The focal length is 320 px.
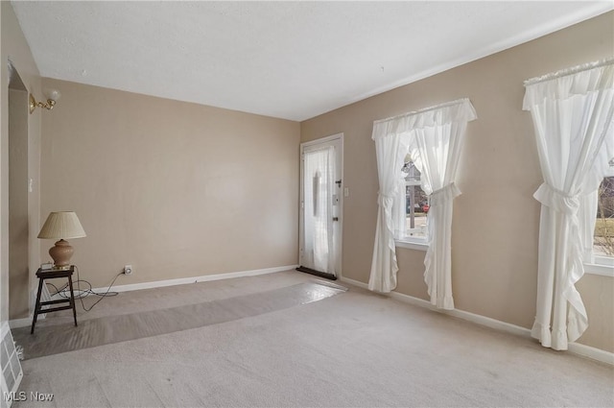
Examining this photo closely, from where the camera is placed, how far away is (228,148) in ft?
16.5

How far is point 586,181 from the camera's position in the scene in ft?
8.07

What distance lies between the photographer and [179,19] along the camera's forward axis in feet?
8.34

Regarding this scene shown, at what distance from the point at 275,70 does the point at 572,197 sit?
2979mm

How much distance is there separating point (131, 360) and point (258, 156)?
358cm

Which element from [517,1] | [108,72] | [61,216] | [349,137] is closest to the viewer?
[517,1]

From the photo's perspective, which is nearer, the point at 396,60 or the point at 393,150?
the point at 396,60

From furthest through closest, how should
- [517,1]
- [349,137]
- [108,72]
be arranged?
[349,137], [108,72], [517,1]

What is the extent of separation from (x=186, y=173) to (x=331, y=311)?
285 cm

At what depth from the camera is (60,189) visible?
3826 millimetres

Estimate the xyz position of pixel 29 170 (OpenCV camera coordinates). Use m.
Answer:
(-2.65, -0.32, 3.04)

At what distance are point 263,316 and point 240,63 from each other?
2.65 m

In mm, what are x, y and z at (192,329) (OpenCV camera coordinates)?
(-1063, 1166, 2961)

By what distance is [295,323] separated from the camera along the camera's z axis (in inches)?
124

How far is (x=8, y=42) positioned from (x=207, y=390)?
9.17 ft

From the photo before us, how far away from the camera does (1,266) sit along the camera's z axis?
6.82 ft

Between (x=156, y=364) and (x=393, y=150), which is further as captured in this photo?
(x=393, y=150)

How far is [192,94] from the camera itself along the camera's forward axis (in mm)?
4340

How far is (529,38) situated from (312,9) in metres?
1.94

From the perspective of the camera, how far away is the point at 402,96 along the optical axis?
3906 mm

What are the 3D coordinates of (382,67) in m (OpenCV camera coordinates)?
(0.81, -1.47, 3.44)

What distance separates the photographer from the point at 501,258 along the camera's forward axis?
2.99 metres

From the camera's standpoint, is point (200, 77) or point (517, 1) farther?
point (200, 77)
